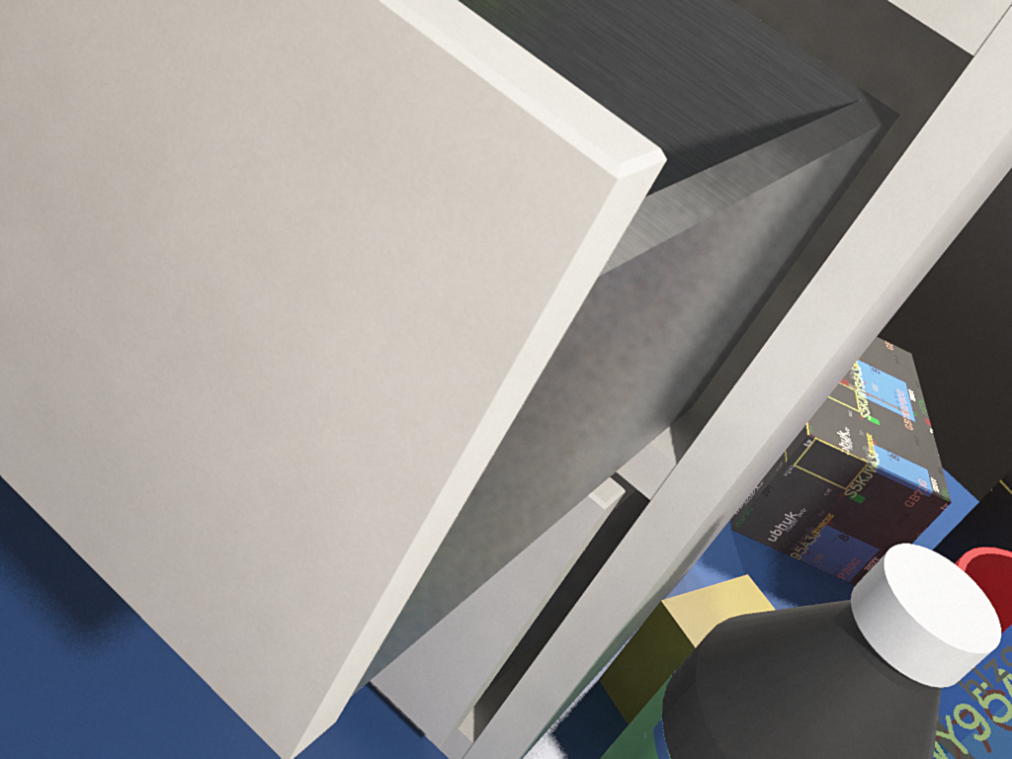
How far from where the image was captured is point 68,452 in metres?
0.187

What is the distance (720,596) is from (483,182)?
0.320 m

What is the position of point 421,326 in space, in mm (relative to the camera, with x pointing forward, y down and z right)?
(138, -6, -10)

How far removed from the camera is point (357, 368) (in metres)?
0.146

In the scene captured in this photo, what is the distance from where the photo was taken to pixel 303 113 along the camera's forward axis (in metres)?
0.137

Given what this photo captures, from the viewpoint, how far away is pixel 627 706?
42.0 cm

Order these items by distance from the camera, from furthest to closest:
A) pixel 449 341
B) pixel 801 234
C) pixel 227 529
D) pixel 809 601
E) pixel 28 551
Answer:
1. pixel 809 601
2. pixel 28 551
3. pixel 801 234
4. pixel 227 529
5. pixel 449 341

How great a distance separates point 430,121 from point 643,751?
0.210 metres

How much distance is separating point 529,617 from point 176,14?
216 millimetres

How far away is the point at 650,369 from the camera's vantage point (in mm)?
222

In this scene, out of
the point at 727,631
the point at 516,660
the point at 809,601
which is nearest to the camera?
the point at 727,631

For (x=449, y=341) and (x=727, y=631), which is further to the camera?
(x=727, y=631)

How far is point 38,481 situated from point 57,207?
0.052m

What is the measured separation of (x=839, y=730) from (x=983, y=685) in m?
0.099

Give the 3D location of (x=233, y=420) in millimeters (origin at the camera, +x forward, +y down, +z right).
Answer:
(162, 6, -39)

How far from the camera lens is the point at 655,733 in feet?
0.948

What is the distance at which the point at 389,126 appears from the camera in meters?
0.131

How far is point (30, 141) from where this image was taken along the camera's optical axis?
0.166m

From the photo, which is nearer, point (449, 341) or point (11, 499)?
point (449, 341)

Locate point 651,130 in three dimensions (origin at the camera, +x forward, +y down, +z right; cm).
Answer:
(28.8, -6.3, 3.7)

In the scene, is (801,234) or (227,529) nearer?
(227,529)

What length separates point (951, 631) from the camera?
0.812 ft

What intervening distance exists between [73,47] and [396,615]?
0.306 feet
